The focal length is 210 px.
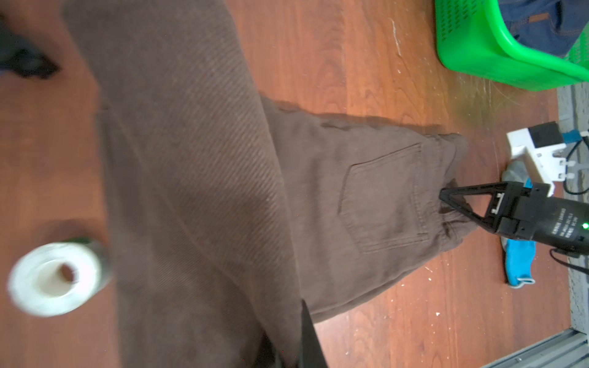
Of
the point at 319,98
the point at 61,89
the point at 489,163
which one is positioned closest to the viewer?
the point at 61,89

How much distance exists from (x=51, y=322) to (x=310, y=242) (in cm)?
24.8

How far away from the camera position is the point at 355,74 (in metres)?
0.301

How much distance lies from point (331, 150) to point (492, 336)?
0.470 meters

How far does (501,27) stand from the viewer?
0.268m

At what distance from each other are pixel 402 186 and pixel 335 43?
21.6cm

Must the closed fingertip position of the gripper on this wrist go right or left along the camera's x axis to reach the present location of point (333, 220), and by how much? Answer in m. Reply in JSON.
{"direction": "right", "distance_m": 0.053}

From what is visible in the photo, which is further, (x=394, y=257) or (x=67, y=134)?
(x=394, y=257)

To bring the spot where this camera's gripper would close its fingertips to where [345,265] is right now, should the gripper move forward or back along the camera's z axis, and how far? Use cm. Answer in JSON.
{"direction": "forward", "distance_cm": 16.8}

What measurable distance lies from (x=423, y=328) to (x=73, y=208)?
0.477 m

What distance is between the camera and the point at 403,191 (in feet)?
0.989

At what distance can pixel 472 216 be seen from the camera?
30.4cm

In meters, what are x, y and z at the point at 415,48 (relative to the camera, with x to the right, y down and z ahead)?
(0.209, -0.217, 0.344)

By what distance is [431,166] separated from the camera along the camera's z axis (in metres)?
0.318

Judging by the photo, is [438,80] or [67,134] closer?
[67,134]

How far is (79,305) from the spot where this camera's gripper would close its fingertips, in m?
0.196

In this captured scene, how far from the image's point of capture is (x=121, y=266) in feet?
0.635

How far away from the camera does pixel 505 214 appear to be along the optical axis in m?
0.263

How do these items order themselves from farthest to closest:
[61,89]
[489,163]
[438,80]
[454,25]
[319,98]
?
1. [489,163]
2. [438,80]
3. [454,25]
4. [319,98]
5. [61,89]

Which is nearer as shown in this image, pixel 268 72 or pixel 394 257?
pixel 268 72

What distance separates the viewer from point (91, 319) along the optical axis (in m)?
0.189

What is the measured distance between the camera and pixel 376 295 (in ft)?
0.932

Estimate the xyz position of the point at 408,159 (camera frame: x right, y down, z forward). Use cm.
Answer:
(17.2, -3.9, 30.2)

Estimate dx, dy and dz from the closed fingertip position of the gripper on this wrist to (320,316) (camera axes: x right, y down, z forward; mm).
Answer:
(37, 98, 158)

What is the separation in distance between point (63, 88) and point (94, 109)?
0.092 feet

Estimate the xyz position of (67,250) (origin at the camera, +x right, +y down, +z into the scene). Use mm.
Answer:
(-181, 48, 167)

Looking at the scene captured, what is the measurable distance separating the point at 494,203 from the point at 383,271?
0.178 meters
